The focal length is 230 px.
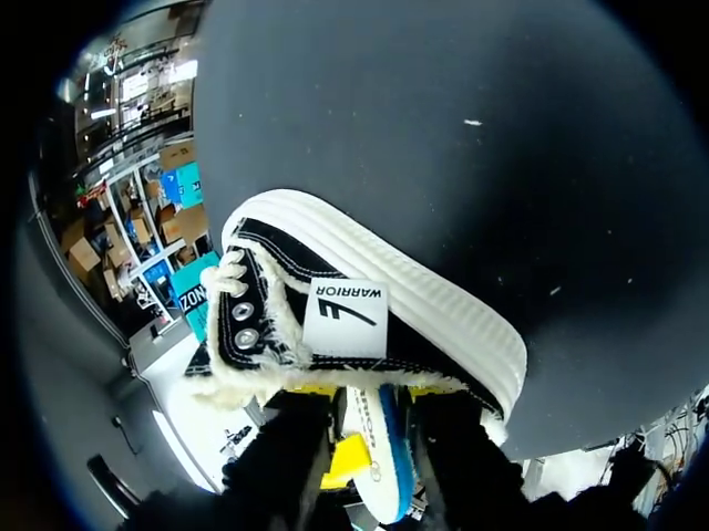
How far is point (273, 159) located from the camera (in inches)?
6.21

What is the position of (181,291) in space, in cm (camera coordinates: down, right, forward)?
(2.1, -43.4, 40.9)

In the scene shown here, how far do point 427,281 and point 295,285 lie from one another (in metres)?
0.064

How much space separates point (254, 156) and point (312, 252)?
0.455 feet

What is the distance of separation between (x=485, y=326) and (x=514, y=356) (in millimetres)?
22

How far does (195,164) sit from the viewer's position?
36.06 inches

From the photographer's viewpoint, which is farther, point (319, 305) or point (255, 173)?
point (255, 173)

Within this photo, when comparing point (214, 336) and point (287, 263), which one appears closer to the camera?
point (214, 336)

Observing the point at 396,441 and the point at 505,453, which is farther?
the point at 505,453

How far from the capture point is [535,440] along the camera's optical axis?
0.118 meters

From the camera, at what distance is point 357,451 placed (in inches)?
3.89

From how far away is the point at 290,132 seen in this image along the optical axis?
0.129 meters

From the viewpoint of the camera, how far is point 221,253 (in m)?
0.479

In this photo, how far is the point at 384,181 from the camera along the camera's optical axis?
10.8 cm

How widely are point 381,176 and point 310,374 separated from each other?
0.095m

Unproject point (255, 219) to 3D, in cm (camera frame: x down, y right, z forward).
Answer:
(-4.3, -7.7, 14.1)

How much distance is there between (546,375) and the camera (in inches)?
3.69
